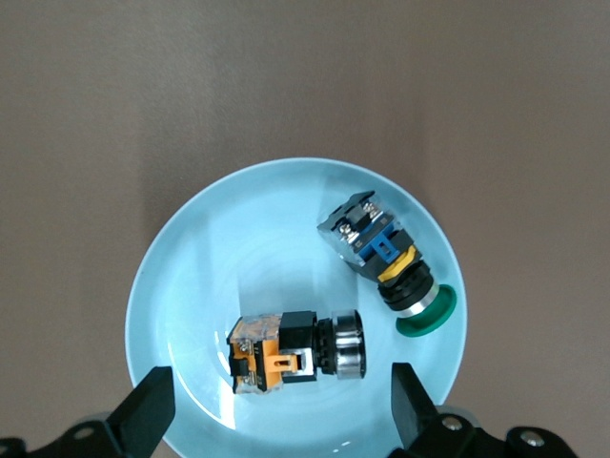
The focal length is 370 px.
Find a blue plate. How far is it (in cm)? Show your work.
Position in the image: (242, 250)
Edges: (128, 308), (465, 308)
Span in pixels = 465 - 128 = 337 px
Real span ~ 17.9 cm
Distance = focal length * real span / span in pixels = 370 * 17.9 / 337 = 19.7 cm
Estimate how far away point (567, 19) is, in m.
0.225
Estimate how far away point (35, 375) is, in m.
0.196
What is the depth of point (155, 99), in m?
0.194
